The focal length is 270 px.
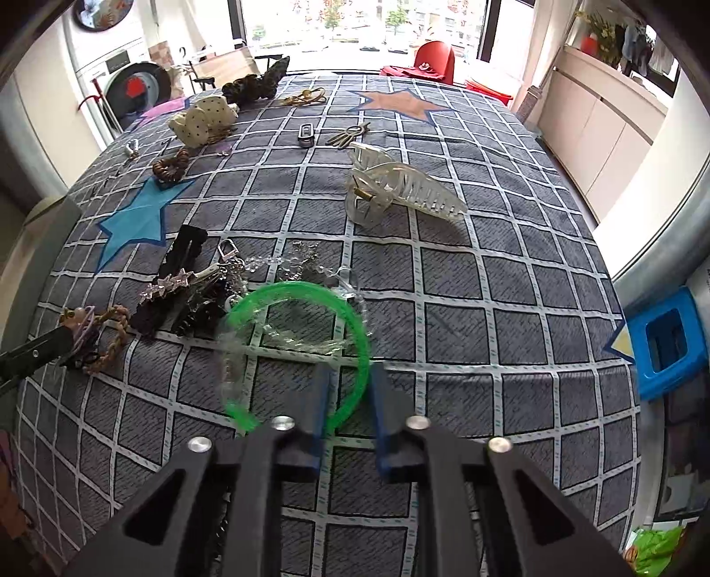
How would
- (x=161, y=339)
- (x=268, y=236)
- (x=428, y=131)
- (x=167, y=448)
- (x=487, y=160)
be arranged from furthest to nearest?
(x=428, y=131) > (x=487, y=160) > (x=268, y=236) > (x=161, y=339) > (x=167, y=448)

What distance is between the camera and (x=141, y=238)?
177 mm

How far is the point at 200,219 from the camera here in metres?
0.182

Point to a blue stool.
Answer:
[666, 342]

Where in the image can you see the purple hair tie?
[87,326]

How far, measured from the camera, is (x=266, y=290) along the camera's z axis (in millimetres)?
131

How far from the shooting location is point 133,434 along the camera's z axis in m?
0.108

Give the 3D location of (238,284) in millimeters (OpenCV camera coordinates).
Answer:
(-63, -11, 150)

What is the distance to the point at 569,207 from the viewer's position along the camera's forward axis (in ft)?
0.650

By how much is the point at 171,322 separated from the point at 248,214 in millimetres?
93

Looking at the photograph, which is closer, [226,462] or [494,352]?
[226,462]

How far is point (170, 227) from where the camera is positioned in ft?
0.590

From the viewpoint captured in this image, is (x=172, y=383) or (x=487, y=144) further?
(x=487, y=144)

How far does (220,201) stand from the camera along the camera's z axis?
19.1 centimetres

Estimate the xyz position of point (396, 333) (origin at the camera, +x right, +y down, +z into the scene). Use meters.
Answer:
(0.025, 0.015, 0.138)

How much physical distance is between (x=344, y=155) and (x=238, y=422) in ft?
0.716

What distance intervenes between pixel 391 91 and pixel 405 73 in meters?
1.227

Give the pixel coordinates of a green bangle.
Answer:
(306,289)

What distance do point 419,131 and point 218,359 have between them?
0.926ft

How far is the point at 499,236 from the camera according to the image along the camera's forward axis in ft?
0.565
